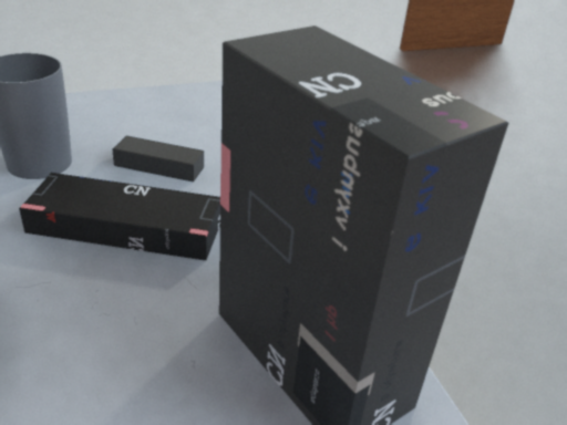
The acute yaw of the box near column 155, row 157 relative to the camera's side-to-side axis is 14 deg.
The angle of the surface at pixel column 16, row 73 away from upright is 1 deg.
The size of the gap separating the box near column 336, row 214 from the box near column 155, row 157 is 14.7 cm.
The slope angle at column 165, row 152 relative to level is 1 deg.
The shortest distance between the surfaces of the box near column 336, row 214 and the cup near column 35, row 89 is 21.5 cm.
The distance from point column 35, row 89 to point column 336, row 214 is 31.4 cm.
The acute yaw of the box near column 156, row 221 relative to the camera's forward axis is 85 deg.
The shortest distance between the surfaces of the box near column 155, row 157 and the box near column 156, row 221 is 4.8 cm.
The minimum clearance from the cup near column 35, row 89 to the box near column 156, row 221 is 2.9 cm.
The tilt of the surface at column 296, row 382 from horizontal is 90 deg.
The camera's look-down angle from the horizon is 36 deg.
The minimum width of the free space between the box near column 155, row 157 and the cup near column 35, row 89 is 3.7 cm.
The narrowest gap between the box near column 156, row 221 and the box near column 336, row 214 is 5.1 cm.
